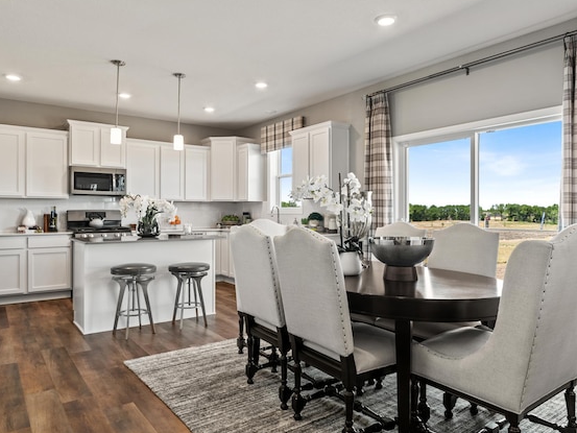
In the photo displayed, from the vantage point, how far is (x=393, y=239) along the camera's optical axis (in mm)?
2278

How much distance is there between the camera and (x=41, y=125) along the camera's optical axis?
19.5 ft

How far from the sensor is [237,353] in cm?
338

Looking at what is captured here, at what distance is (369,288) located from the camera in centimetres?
207

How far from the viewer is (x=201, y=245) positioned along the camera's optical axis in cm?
465

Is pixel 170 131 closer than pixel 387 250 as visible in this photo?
No

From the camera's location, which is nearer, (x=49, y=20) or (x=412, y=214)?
(x=49, y=20)

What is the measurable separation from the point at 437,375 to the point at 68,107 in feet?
20.5

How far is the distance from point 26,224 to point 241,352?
399 cm

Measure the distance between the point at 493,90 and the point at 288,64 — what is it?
1.98 meters

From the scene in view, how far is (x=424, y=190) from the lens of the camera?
4577 mm

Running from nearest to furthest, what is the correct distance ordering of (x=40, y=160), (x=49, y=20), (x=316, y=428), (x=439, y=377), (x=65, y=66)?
(x=439, y=377) → (x=316, y=428) → (x=49, y=20) → (x=65, y=66) → (x=40, y=160)

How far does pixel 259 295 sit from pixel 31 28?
2986 millimetres

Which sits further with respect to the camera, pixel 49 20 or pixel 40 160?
pixel 40 160

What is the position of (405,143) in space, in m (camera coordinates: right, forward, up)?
(1.32, 4.72, 0.82)

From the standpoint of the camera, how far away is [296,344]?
7.42 feet

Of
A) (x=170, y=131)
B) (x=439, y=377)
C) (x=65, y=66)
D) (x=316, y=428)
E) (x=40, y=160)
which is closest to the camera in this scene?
(x=439, y=377)

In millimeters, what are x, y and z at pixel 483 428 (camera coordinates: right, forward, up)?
(1001, 2143, -1086)

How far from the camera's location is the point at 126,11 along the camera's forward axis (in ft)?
10.6

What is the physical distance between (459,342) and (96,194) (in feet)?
17.9

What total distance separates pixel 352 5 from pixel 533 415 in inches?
112

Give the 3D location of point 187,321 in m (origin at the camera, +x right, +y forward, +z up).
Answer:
(-1.05, 4.39, -1.10)

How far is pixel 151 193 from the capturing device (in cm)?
662
